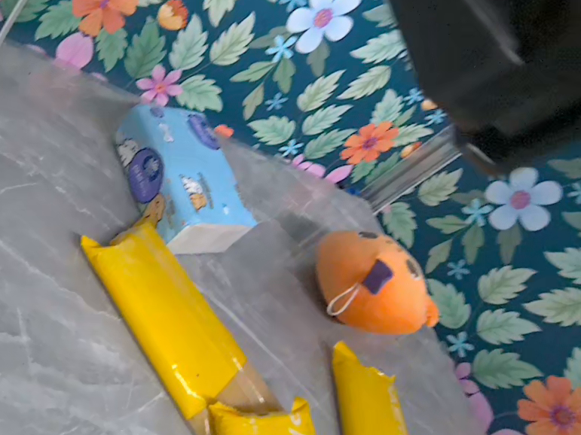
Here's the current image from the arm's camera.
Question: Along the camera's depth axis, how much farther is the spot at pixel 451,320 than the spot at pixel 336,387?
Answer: About 323 mm

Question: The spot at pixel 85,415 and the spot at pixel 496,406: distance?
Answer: About 656 mm

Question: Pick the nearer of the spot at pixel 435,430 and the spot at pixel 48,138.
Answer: The spot at pixel 48,138

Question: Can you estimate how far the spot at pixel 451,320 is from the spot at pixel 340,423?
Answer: About 397 mm

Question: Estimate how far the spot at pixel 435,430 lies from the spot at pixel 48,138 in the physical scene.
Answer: About 533 mm

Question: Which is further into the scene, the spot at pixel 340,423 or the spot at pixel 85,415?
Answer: The spot at pixel 340,423

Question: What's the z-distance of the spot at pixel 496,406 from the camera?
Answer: About 835 mm

